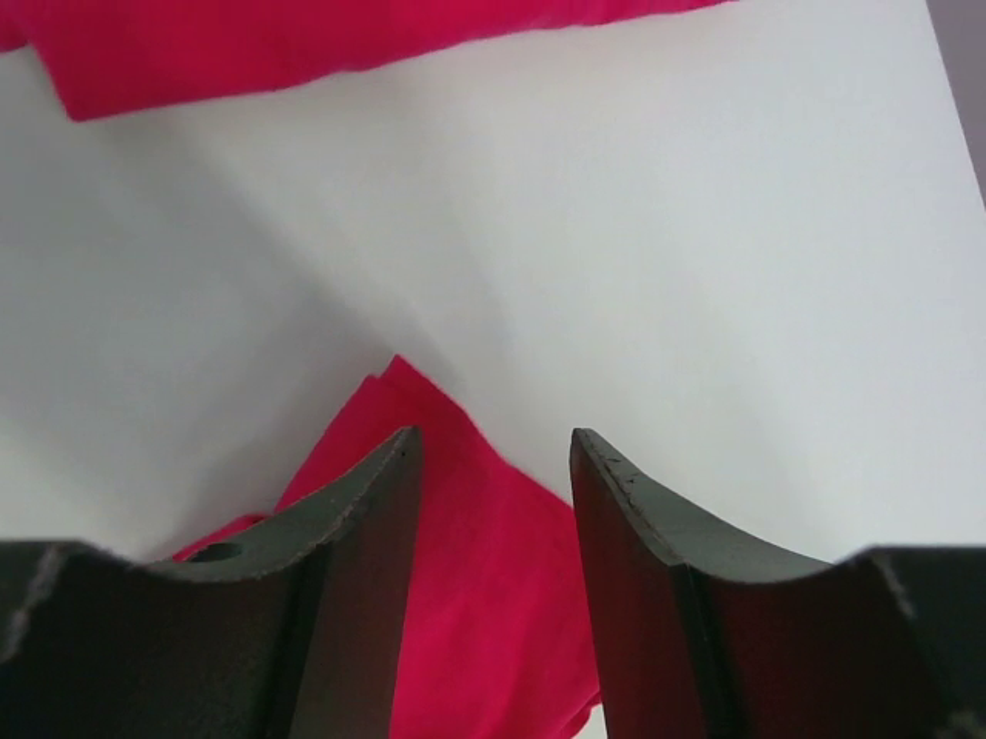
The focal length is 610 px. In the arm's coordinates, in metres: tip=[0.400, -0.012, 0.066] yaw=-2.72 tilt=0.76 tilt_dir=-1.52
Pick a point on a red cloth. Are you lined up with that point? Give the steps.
Red cloth: at (498, 662)
Where the gripper would land, going straight down: (460, 410)
Gap right in the picture ≈ 0.009 m
Gap up in the picture ≈ -0.086 m
Picture right, in the arm's axes = (cos(yaw), sin(yaw)) = (cos(-2.72), sin(-2.72)) = (-0.912, -0.409)
Picture up, in the arm's axes = (-sin(yaw), cos(yaw)) = (0.409, -0.912)
Move = gap right * picture right + gap up * picture up = 0.009 * (-0.912, -0.409) + (-0.086) * (0.409, -0.912) = (-0.043, 0.075) m
Target = tip + move = (0.400, -0.012) + (-0.043, 0.075) = (0.357, 0.063) m
Length of the move = sqrt((-0.043)^2 + 0.075^2) = 0.086 m
Lined up (within 0.02 m)? 0.086 >= 0.02, so no
